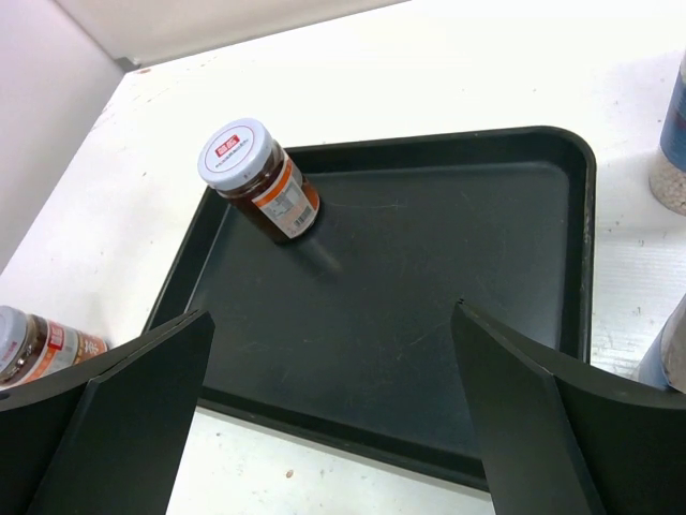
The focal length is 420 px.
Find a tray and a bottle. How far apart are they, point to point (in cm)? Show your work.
Tray: at (332, 354), depth ≈ 31.0 cm
Bottle: at (243, 163), depth ≈ 30.0 cm
Offset across the image ≈ 15.2 cm
Depth offset = 31.0 - 30.0 = 1.0 cm
Distance = √(offset across the image² + depth offset²) = √(15.2² + 1.0²) = 15.2 cm
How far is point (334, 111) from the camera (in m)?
0.435
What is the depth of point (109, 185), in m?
0.562
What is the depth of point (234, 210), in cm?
42.9
